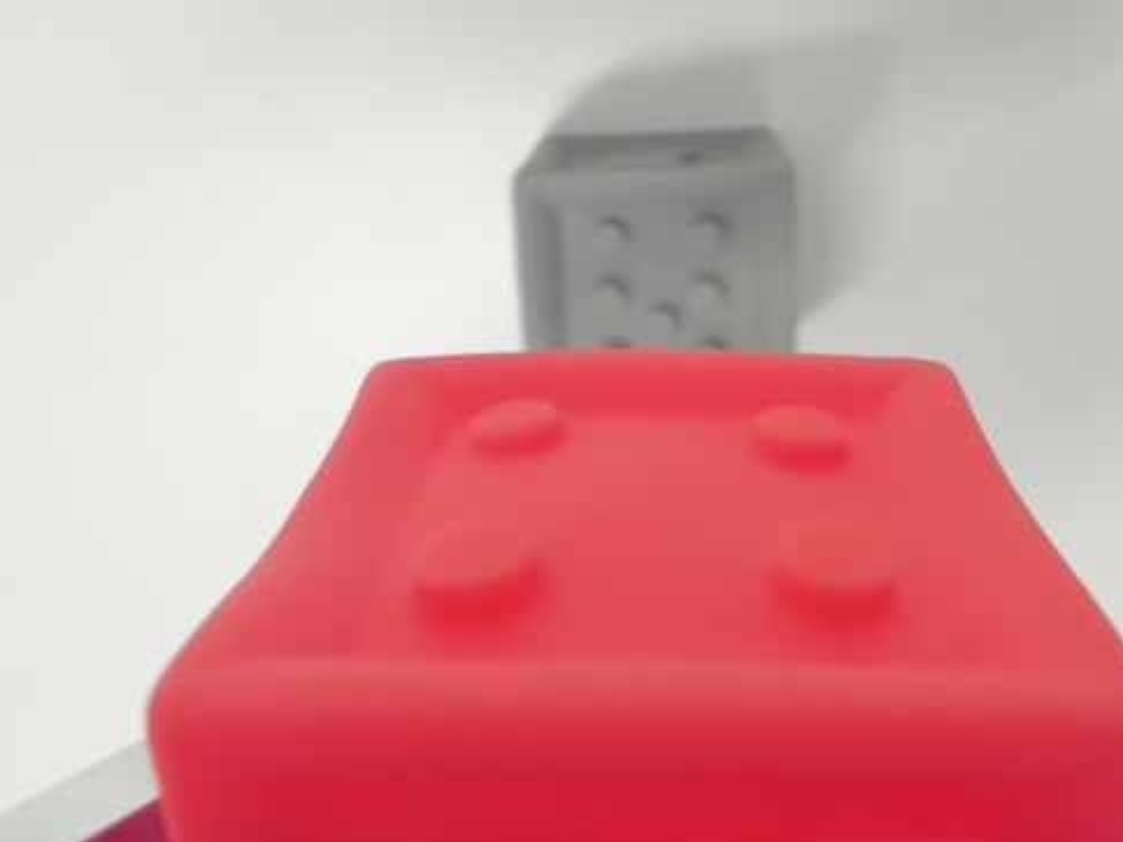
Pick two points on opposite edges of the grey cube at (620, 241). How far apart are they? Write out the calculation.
True span: about 5.5 cm
Endpoints: (517, 243), (794, 239)
Span in pixels = sqrt((794 - 517)^2 + (243 - 239)^2) = 277 px
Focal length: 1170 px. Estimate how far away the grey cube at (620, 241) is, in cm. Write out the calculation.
Depth = focal length * true span / span in pixels = 1170 * 5.5 / 277 = 23.2 cm
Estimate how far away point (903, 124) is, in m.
0.28
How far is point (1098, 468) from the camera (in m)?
0.30
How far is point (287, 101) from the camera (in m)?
0.28
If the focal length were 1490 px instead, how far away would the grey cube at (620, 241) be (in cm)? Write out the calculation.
Depth = focal length * true span / span in pixels = 1490 * 5.5 / 277 = 29.6 cm
